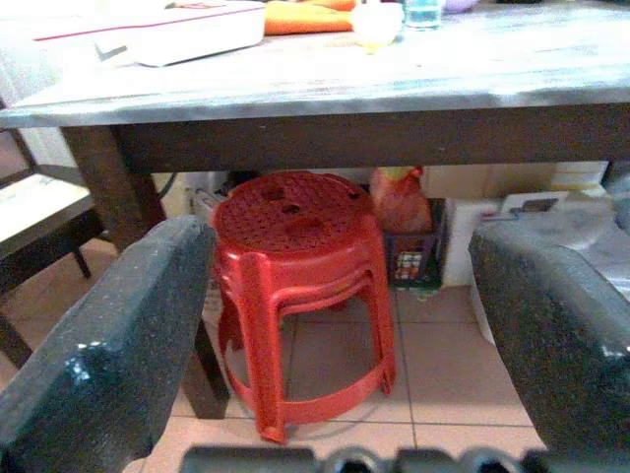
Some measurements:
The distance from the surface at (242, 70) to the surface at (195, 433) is 75.1 centimetres.
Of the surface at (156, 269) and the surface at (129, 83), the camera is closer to the surface at (156, 269).
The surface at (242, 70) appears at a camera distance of 48.7 centimetres.
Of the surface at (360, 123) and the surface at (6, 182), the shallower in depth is the surface at (360, 123).
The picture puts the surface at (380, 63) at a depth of 46.3 centimetres.
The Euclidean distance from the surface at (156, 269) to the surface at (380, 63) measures 45.3 centimetres.
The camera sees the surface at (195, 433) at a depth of 85.5 centimetres.
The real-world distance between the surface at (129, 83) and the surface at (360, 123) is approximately 28.7 centimetres.
